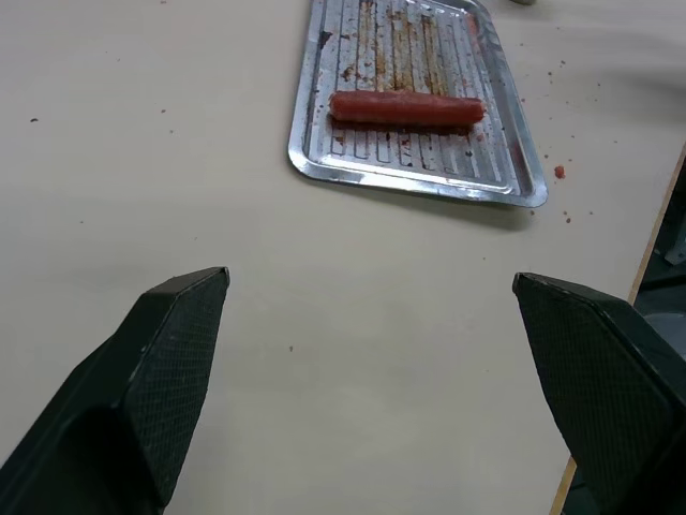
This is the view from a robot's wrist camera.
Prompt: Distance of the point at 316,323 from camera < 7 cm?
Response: No

